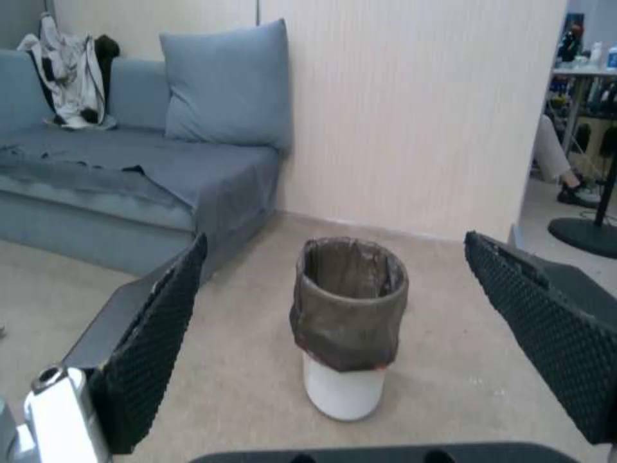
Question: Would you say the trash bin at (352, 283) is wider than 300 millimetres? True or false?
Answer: False.

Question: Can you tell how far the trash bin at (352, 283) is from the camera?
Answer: Roughly 836 millimetres.

